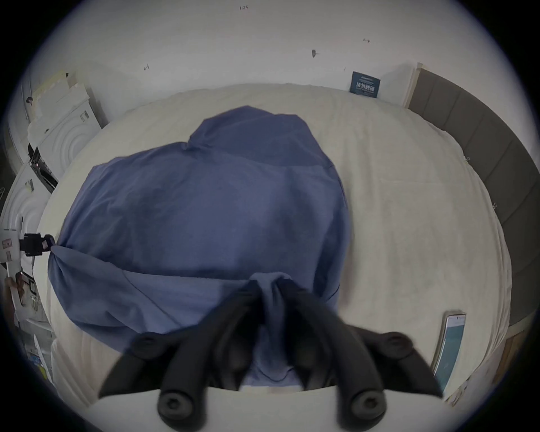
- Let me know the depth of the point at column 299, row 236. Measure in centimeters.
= 15.5
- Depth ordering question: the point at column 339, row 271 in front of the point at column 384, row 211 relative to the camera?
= Yes.
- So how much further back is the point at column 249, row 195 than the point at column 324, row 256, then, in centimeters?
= 4.1
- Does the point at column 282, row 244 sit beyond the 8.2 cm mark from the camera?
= Yes.
